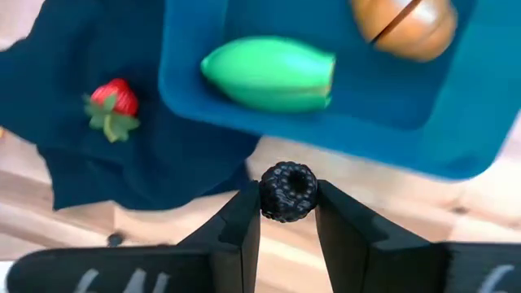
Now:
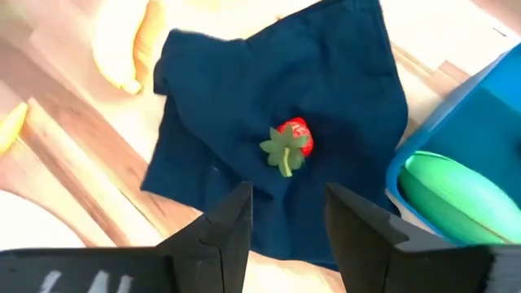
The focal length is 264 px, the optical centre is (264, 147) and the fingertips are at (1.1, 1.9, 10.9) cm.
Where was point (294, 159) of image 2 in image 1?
[119, 121]
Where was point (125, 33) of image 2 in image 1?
out of view
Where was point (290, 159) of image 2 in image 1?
[114, 123]
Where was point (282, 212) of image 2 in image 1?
[138, 173]
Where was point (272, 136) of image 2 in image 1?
[90, 112]
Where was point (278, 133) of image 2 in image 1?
[91, 107]
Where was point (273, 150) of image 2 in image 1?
[99, 123]
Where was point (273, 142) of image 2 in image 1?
[94, 118]
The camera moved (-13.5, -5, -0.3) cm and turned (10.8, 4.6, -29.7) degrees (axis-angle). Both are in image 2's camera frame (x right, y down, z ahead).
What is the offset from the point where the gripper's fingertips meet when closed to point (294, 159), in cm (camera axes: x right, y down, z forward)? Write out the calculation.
Same point in image 1: (119, 121)
Lens distortion: small
Corrected for the turn = (119, 121) rotated by (-10.8, -4.6, 29.7) degrees = (116, 93)
Disparity in x = 116 - 294 = -178 px
Pixels from centre = 116 - 264 = -148 px
Depth = (focal length * move right - pixels from centre * move ahead) / disparity = (264 * (-13.5) - (-148) * (-0.3)) / (-178) = (-3564 - 44.4) / (-178) = -3608.4 / (-178) = 20.3 cm
Right of the camera = (x - centre x) * depth / focal length = (294 - 264) * 20.3 / 264 = 2.3 cm
Down from the camera = (y - centre y) * depth / focal length = (159 - 147) * 20.3 / 264 = 0.9 cm
From the fingertips = (right, down, depth) - fingertips = (2.3, 0.9, 20.3) - (1.1, 1.9, 10.9) = (1.2, -1.0, 9.4) cm
Between the fingers? no
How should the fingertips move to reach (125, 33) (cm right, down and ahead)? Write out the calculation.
Same point in image 1: out of view, so can't triangulate
Estimated depth ~ 24.8 cm
Right of the camera ~ -13.2 cm
Down from the camera ~ -10.8 cm
From the fingertips = (right, down, depth) - fingertips = (-13.2, -10.8, 24.8) - (1.1, 1.9, 10.9) = (-14.3, -12.7, 13.9) cm
Between the fingers? no
